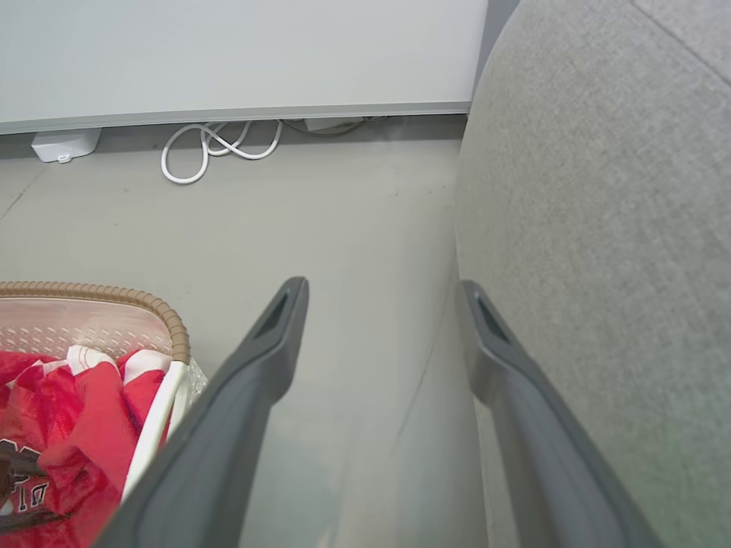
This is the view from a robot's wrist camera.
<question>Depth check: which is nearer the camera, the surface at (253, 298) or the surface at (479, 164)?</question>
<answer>surface at (479, 164)</answer>
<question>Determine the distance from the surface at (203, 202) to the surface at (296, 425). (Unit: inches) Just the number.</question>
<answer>14.9</answer>
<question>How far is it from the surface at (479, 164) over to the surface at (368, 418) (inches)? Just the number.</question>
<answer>10.5</answer>
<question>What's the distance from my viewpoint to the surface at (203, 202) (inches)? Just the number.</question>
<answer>23.0</answer>
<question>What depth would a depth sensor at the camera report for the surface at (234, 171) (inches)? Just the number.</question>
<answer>24.5</answer>
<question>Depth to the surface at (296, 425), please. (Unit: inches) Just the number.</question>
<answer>15.0</answer>
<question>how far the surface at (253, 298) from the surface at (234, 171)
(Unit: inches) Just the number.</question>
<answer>10.3</answer>
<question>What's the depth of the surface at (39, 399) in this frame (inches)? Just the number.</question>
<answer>12.0</answer>
